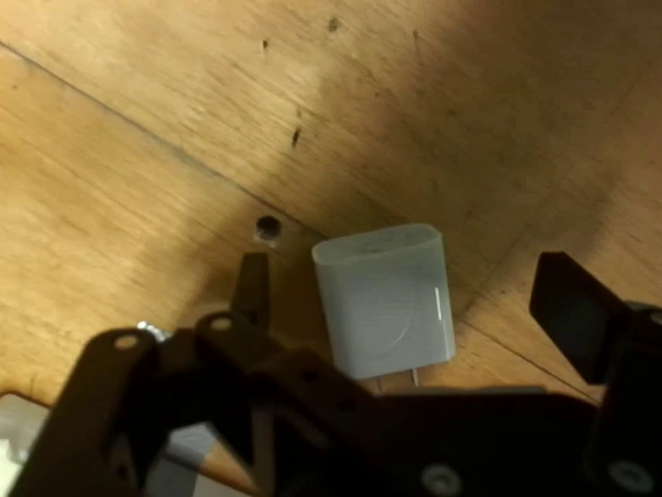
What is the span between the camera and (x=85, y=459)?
0.076 m

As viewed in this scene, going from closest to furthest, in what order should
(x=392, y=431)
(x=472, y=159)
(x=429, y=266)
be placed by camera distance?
(x=392, y=431), (x=429, y=266), (x=472, y=159)

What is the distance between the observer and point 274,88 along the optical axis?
171mm

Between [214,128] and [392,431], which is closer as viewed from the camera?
[392,431]

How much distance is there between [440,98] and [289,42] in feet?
0.180

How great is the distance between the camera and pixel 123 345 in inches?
4.06

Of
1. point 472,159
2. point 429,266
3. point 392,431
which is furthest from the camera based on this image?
point 472,159

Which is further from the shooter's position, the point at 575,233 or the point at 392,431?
the point at 575,233

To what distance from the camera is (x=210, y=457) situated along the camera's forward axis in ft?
0.670

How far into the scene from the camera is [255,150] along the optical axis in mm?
176

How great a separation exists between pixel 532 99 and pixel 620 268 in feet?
0.252

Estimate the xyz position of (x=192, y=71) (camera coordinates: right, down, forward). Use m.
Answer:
(-0.046, -0.059, 0.167)

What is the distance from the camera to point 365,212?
0.608ft

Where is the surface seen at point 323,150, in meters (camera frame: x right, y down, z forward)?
(-0.003, -0.035, 0.178)

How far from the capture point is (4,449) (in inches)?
6.51

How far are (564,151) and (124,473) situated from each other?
0.173 meters

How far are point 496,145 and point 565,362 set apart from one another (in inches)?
3.77

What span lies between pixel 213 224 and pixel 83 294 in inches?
2.17

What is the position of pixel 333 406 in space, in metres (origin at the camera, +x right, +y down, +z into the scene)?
(0.000, 0.026, 0.082)

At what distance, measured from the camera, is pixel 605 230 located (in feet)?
0.642

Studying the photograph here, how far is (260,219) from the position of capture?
0.182 m

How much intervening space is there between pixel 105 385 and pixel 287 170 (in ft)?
0.342
